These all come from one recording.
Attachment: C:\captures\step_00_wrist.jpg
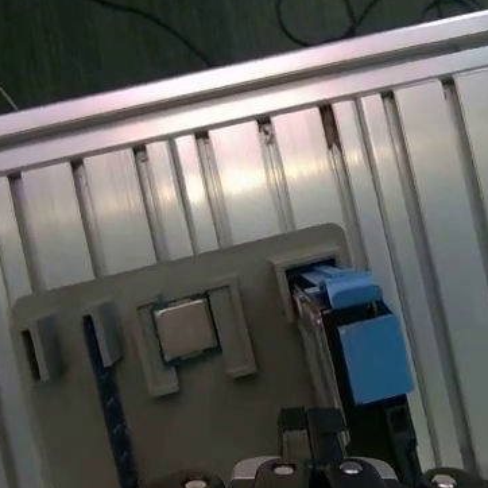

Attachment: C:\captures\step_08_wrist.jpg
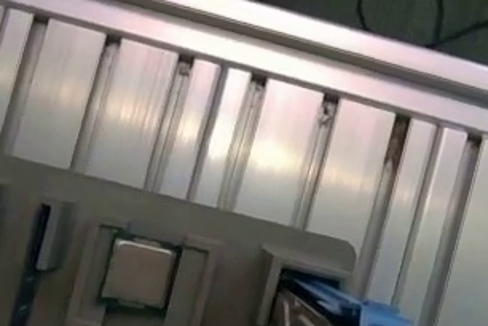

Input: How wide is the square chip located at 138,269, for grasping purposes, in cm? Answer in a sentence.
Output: The estimated width of the square chip located at 138,269 is 3.1 centimetres.
